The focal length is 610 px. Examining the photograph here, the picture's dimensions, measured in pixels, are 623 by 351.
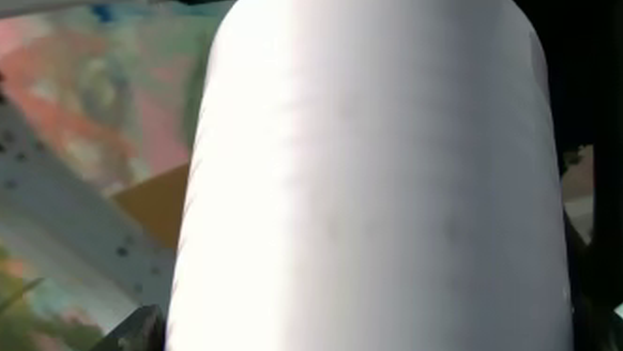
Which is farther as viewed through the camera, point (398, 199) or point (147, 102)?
point (147, 102)

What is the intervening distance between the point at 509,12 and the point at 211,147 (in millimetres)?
55

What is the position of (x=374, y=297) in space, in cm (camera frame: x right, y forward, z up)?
(0.8, 7.4, -1.5)

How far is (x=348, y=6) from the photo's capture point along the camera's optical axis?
9.3 centimetres

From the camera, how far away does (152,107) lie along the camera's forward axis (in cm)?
109.6

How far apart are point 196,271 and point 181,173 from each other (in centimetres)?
103.5

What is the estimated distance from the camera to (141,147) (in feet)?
3.762

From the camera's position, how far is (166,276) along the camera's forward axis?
0.462 metres

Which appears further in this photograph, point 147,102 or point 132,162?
point 132,162

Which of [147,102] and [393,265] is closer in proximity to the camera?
[393,265]

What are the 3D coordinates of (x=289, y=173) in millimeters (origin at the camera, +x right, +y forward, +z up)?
(-3, 84, 0)

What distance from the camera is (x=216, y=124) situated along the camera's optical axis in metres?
0.099

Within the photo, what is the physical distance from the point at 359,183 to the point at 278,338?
0.022m

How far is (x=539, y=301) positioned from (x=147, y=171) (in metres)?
1.149

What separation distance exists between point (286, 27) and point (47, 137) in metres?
1.136

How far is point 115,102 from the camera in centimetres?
109.3

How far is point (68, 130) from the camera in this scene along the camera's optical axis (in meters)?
1.127

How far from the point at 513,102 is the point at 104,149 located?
113.3 cm

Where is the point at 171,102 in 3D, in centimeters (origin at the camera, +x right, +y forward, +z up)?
(-24.0, 108.9, 12.9)

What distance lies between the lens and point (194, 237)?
9.3 centimetres

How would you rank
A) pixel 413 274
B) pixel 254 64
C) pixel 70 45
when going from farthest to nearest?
pixel 70 45 → pixel 254 64 → pixel 413 274

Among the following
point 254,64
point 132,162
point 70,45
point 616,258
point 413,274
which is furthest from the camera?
point 132,162

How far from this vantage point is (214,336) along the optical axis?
0.080m
